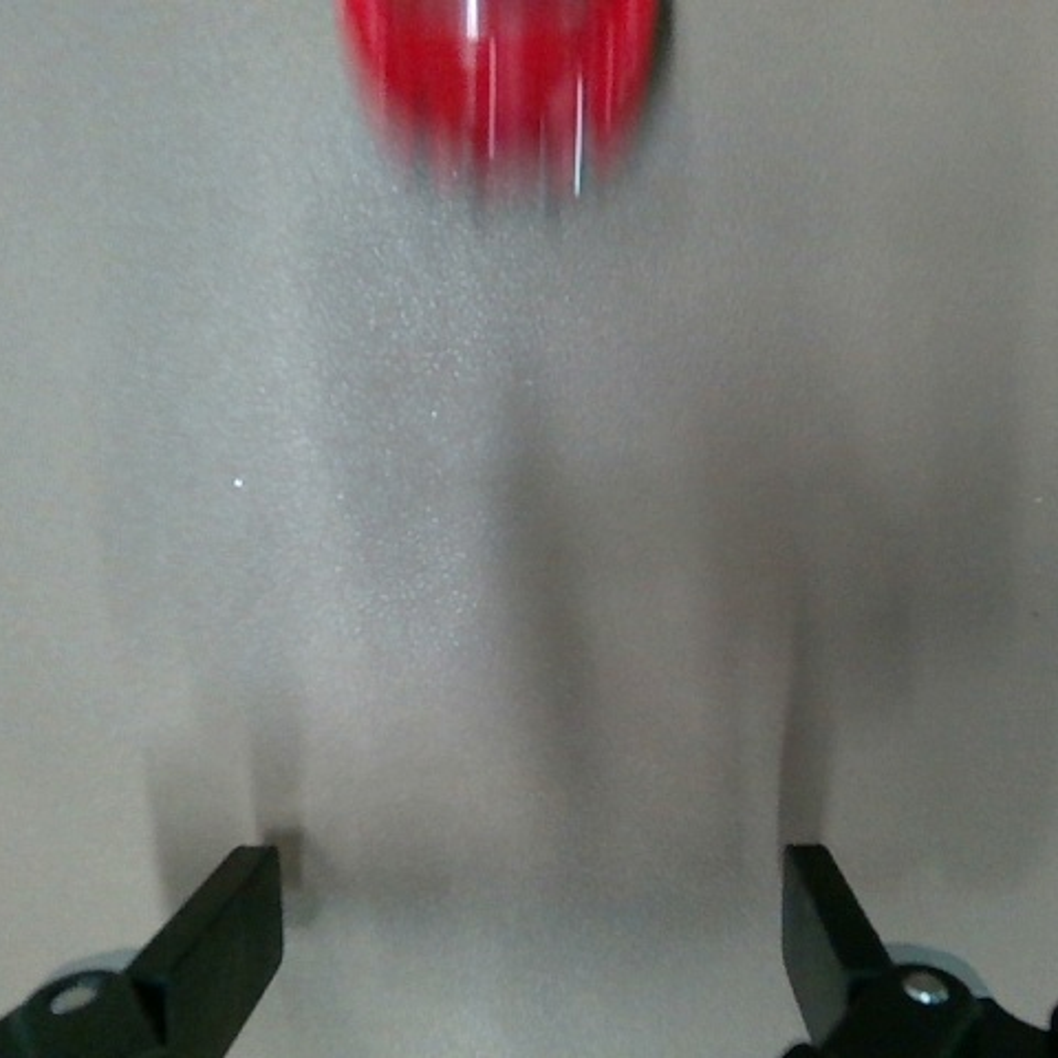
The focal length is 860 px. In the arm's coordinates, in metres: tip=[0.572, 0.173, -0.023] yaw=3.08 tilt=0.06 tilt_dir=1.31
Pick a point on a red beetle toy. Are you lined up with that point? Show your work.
Red beetle toy: at (503, 87)
Going straight down, the gripper lands at: (535, 861)
Offset right in the picture: about 0.001 m
Offset up in the picture: about 0.135 m
Picture right, in the arm's axes = (cos(yaw), sin(yaw)) = (cos(3.08), sin(3.08)) = (-0.998, 0.062)
Picture up, in the arm's axes = (-sin(yaw), cos(yaw)) = (-0.062, -0.998)
Move = offset right * picture right + offset up * picture up = 0.001 * (-0.998, 0.062) + 0.135 * (-0.062, -0.998) = (-0.009, -0.135) m
Goal = tip + move = (0.572, 0.173) + (-0.009, -0.135) = (0.563, 0.038) m
Length of the move = sqrt((-0.009)^2 + (-0.135)^2) = 0.135 m
Lined up (within 0.02 m)? 0.135 >= 0.02, so no
